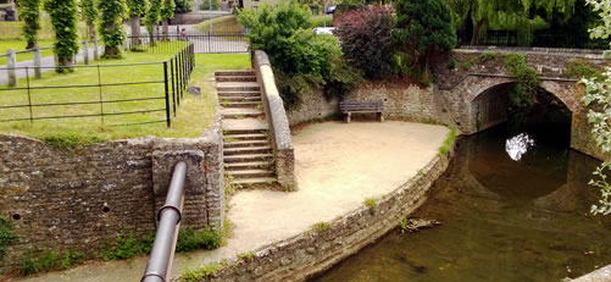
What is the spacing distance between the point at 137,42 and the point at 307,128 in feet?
34.0

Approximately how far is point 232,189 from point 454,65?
12511 millimetres

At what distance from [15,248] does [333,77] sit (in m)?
13.1

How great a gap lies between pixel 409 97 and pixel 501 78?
140 inches

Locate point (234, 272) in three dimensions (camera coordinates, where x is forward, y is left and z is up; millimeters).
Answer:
(8696, 1144, -2135)

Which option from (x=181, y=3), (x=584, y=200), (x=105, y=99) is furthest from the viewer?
(x=181, y=3)

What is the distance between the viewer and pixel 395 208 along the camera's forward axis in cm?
1214

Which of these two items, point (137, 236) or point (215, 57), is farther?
point (215, 57)

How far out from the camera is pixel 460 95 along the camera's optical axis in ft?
68.3

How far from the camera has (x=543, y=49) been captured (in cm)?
1995

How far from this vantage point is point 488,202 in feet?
45.6

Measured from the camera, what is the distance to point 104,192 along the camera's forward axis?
28.1 ft

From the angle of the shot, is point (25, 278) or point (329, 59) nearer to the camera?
point (25, 278)

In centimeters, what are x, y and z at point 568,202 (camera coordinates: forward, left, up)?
(1390, -700, -162)

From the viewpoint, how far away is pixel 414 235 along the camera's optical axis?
11.7m

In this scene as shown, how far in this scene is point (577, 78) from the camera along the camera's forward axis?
57.4 feet

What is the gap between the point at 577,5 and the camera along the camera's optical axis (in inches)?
855

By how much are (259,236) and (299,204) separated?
171 cm

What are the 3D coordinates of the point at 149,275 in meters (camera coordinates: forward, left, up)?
(5.48, 1.59, -1.36)

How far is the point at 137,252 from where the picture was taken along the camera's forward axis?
8.76 m

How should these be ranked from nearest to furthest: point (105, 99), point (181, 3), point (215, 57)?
point (105, 99), point (215, 57), point (181, 3)

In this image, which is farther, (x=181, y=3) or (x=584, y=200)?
(x=181, y=3)

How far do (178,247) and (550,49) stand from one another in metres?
16.7
